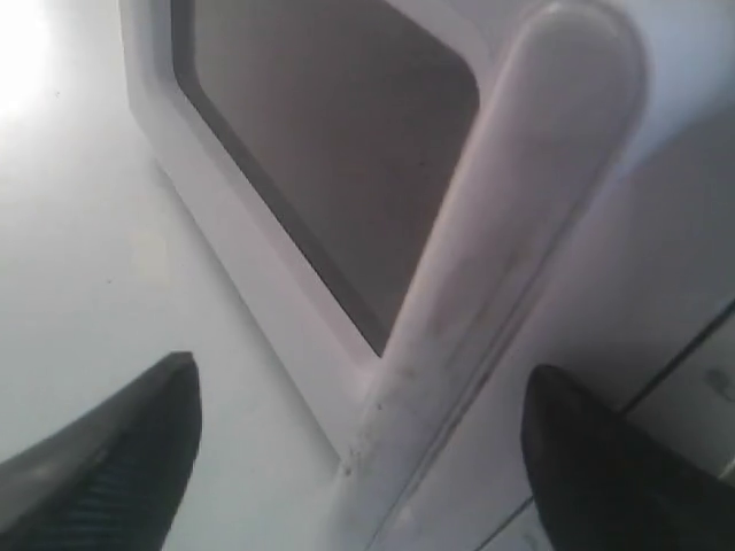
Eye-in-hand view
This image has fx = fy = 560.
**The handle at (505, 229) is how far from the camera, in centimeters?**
It's roughly 9.2 cm from the lens.

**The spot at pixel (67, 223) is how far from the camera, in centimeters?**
It's roughly 35.1 cm from the lens.

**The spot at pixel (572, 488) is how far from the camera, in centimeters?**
It's roughly 9.6 cm from the lens.

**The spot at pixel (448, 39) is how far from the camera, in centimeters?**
It's roughly 13.9 cm from the lens.

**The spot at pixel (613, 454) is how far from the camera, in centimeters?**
It's roughly 8.5 cm from the lens.

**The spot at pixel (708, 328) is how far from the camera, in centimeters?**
It's roughly 9.3 cm from the lens.

